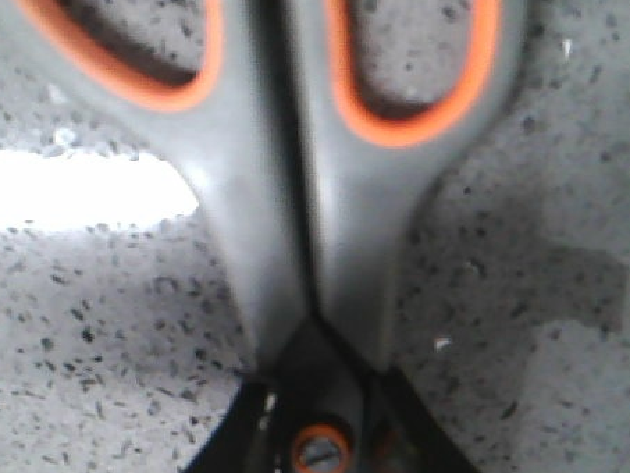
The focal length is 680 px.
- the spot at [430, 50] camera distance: 4.2 inches
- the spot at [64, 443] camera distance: 5.1 inches
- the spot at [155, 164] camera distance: 4.5 inches
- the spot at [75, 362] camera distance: 4.9 inches
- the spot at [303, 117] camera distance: 4.0 inches
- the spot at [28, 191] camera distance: 4.6 inches
